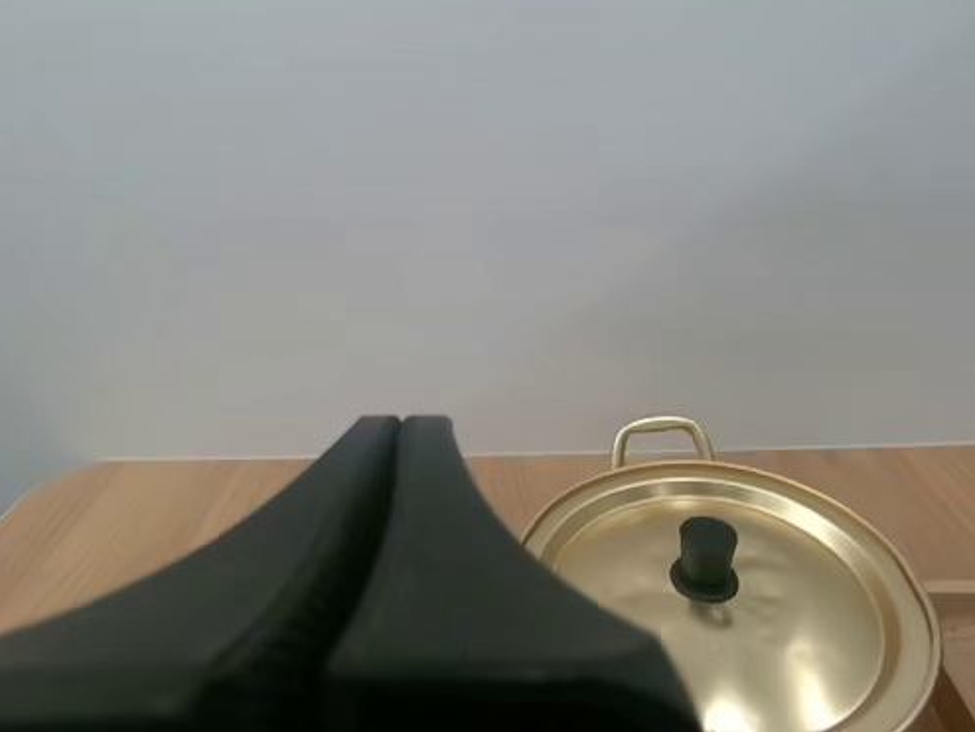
**Question:** From the image, estimate how long the small black knob really is. (in inches)
**Answer:** around 1.3 inches

**Question:** How wide is the small black knob where the fingers would close on it? (in inches)
**Answer:** My estimate is 0.9 inches.

